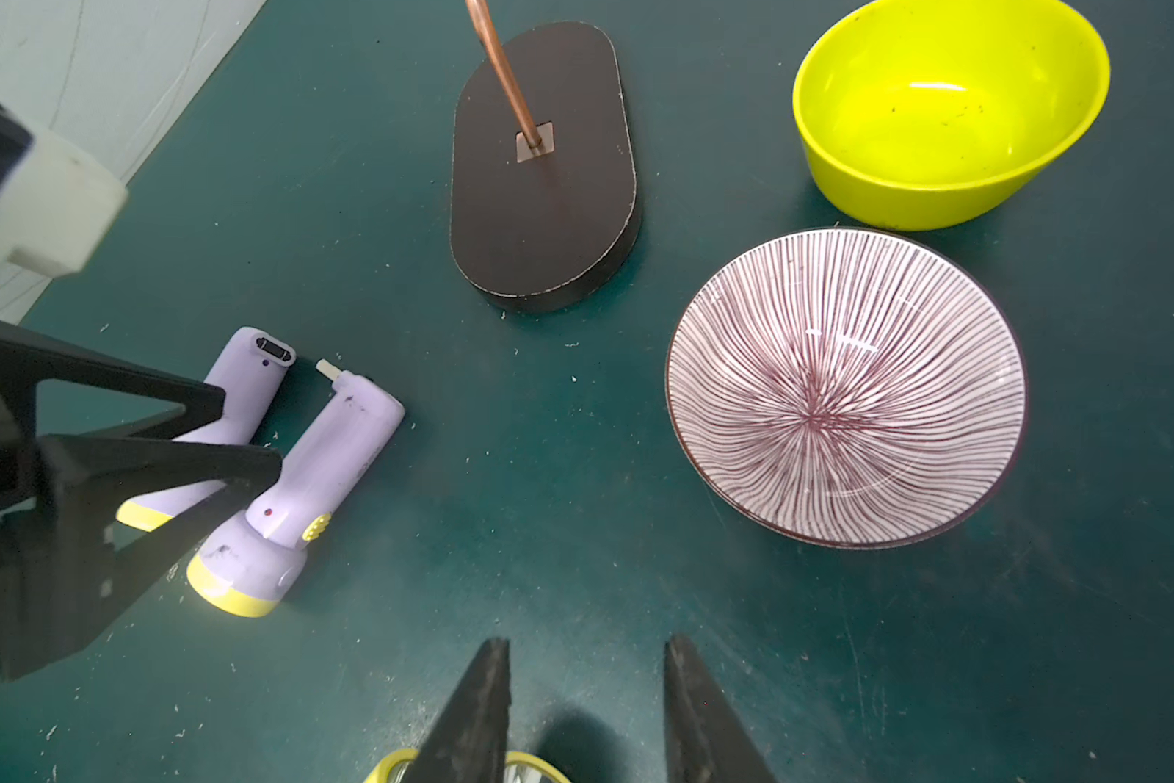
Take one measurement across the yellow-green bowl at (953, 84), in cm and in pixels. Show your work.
Real size ~ 13.2 cm
Opposite edges: (806, 153), (1102, 42)
Size in pixels = sqrt((1102 - 806)**2 + (153 - 42)**2) = 316 px
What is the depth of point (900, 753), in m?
0.177
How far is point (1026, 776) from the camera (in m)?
0.165
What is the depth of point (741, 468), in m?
0.202
